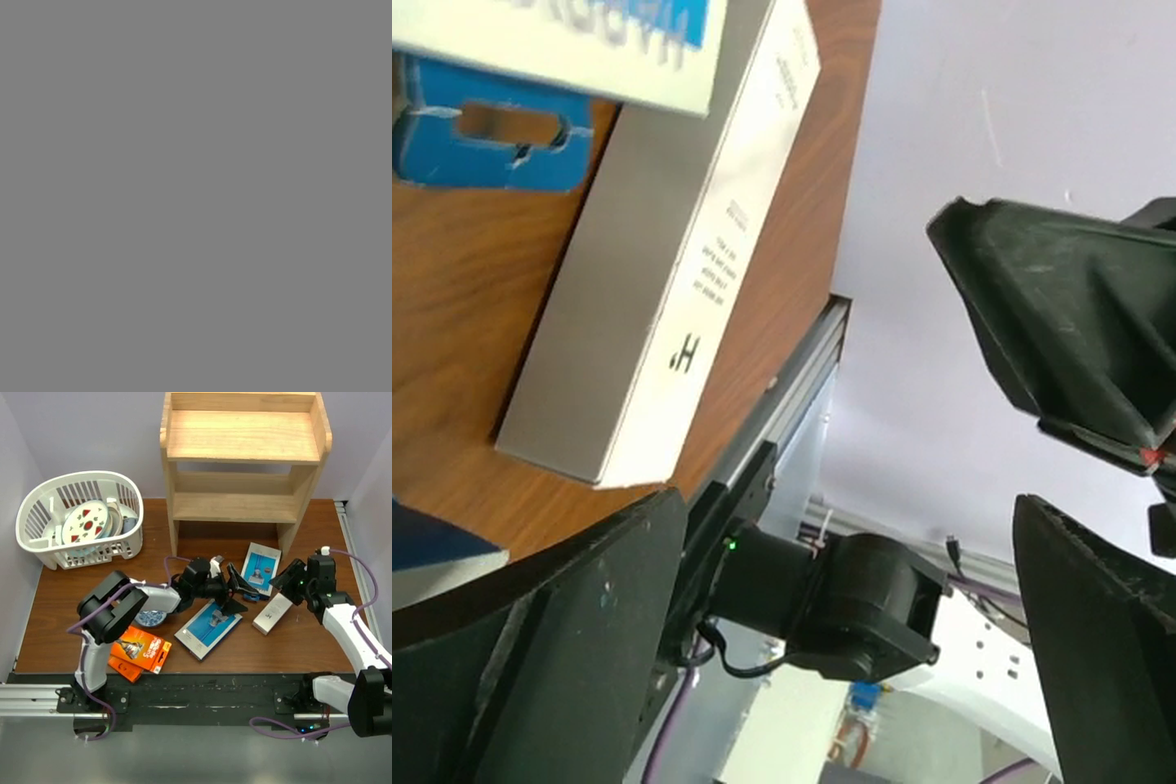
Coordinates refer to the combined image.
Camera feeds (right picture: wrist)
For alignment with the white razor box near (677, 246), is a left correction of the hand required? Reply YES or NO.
YES
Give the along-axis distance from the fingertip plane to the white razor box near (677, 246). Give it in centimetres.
7.1
